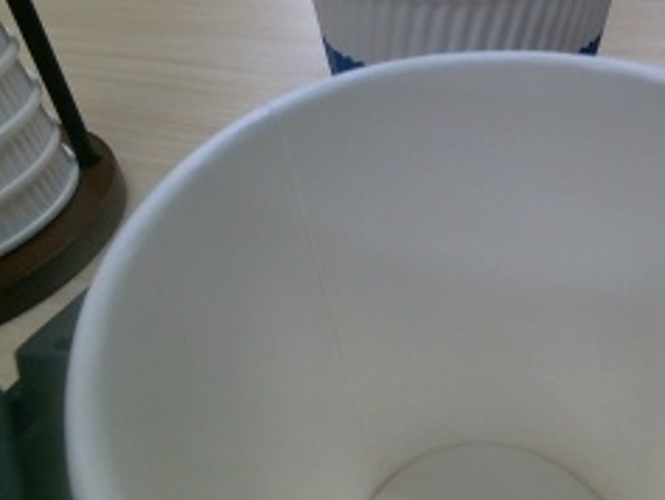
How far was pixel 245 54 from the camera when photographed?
0.308 m

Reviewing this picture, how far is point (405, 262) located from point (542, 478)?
0.056 metres

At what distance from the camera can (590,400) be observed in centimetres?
9.9

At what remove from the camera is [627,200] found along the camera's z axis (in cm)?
8.0

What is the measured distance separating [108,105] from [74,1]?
155mm

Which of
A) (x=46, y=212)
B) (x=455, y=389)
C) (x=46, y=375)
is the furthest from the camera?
(x=46, y=212)

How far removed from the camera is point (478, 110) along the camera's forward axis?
0.266 feet

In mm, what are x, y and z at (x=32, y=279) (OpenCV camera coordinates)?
(-86, 8, 189)

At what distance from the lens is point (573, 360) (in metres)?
0.098

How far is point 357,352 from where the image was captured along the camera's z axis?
0.327 ft

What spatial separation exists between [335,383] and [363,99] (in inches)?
1.77

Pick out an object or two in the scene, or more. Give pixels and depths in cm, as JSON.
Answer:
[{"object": "paper cup", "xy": [542, 301], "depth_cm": 9.5}]

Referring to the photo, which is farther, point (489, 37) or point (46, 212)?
point (46, 212)

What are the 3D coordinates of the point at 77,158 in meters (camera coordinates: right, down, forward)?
(-0.088, -0.032, 0.223)

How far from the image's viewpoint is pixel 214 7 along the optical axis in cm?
36.1

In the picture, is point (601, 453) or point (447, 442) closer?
point (601, 453)

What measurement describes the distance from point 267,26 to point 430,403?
0.881 ft

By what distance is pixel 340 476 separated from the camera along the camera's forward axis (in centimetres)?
10.4
